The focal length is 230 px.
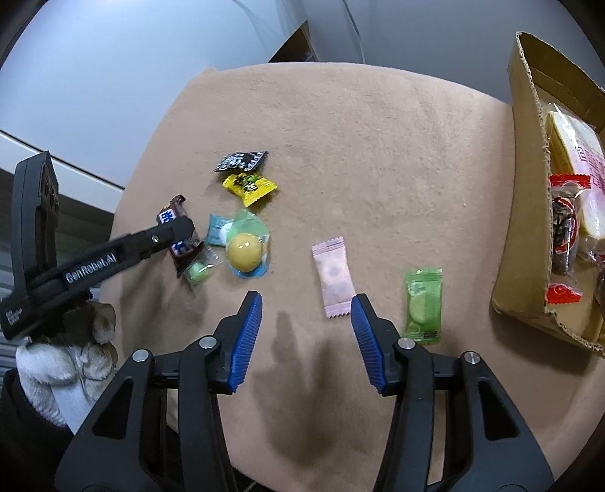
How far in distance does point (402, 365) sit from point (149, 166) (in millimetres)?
336

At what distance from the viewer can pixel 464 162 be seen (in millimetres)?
133

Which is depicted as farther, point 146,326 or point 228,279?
point 146,326

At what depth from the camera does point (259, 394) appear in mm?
144

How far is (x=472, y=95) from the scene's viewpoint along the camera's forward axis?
0.455ft

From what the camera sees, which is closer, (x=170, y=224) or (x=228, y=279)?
(x=170, y=224)

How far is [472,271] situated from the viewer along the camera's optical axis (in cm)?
11.9

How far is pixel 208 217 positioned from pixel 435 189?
18.4cm

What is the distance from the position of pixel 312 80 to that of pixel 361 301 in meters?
0.206

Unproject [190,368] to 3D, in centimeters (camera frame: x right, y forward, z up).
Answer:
(-3.7, 5.9, -4.2)

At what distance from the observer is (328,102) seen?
17.9cm

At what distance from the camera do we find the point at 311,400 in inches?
5.20

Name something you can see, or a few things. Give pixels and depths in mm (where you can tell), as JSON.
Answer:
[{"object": "black wrapper", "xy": [240, 161], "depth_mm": 181}, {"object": "pink candy", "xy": [334, 280], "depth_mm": 144}, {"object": "bar", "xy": [170, 214]}, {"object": "green sachet", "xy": [424, 303], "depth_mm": 126}, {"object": "small green candy", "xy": [199, 271], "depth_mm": 177}, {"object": "yellow jelly ball", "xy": [246, 250], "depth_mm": 154}]

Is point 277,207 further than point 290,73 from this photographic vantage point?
No

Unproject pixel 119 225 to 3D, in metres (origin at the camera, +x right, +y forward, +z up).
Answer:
(-0.262, 0.249, 0.018)

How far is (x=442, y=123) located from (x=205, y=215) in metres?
0.217

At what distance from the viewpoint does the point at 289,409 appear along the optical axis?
134 mm

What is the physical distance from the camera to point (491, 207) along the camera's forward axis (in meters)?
0.121
